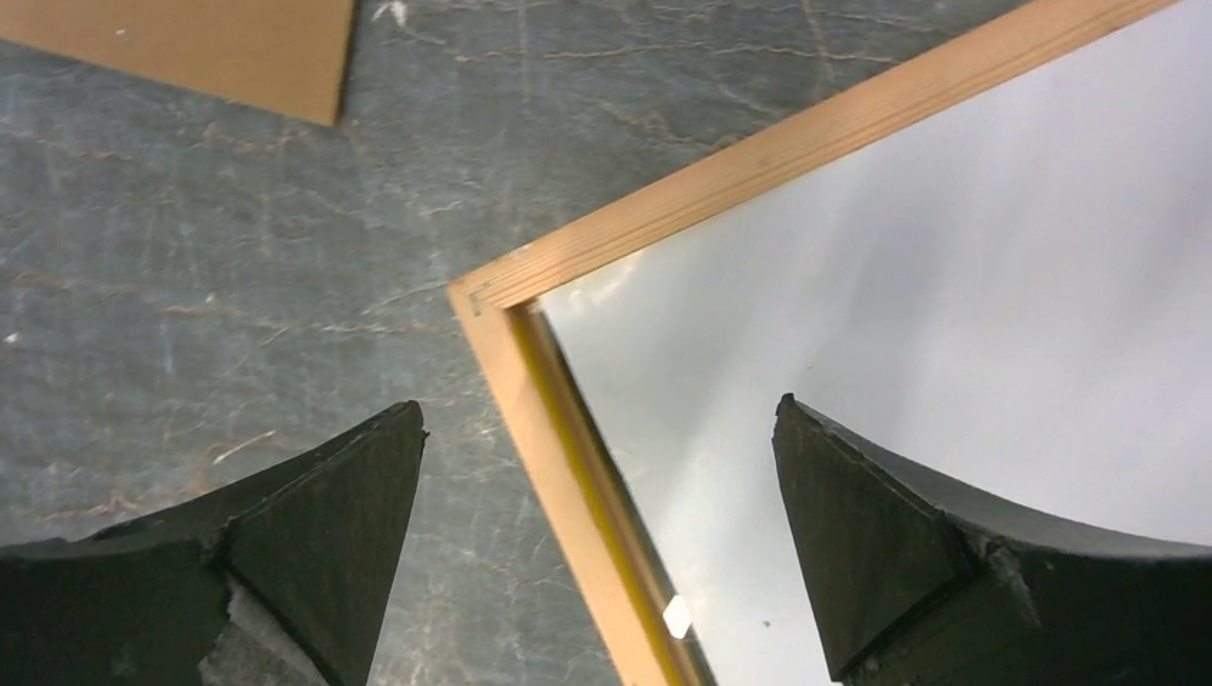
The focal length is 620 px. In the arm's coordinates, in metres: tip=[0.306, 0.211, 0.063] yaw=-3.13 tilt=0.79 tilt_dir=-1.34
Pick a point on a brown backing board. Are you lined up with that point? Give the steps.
Brown backing board: at (250, 50)
Going straight down, the gripper lands at: (629, 381)
Gap right in the picture ≈ -0.133 m
Gap up in the picture ≈ 0.110 m
Picture right, in the arm's axes = (cos(yaw), sin(yaw)) = (cos(-3.13), sin(-3.13)) = (-1.000, -0.012)
Picture up, in the arm's axes = (-sin(yaw), cos(yaw)) = (0.012, -1.000)
Move = gap right × picture right + gap up × picture up = -0.133 × (-1.000, -0.012) + 0.110 × (0.012, -1.000) = (0.134, -0.108) m
Goal = tip + move = (0.306, 0.211) + (0.134, -0.108) = (0.440, 0.103) m
Distance to move = √(0.134² + (-0.108)²) = 0.172 m
Lined up (within 0.02 m)? 0.172 ≥ 0.02, so no
